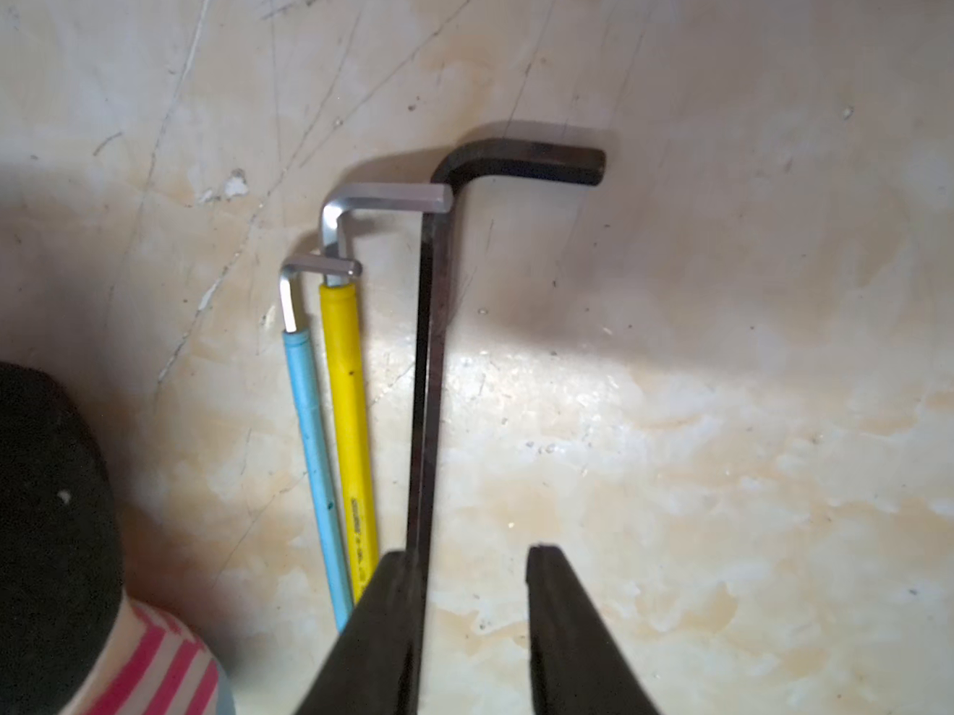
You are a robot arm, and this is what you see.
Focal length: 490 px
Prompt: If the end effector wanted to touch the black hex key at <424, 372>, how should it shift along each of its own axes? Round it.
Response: 1 centimeter to the left / 1 centimeter up / 5 centimeters forward

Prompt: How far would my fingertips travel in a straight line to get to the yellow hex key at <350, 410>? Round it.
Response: roughly 6 centimeters

